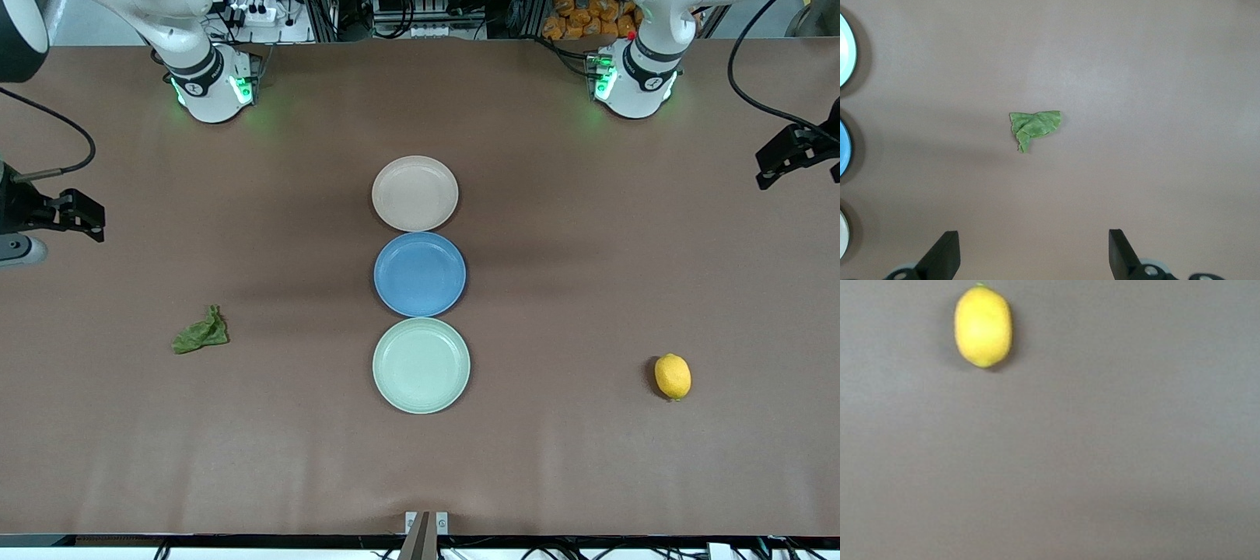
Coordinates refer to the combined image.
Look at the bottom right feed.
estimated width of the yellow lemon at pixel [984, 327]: 6.5 centimeters
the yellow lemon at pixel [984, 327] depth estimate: 55.2 centimeters
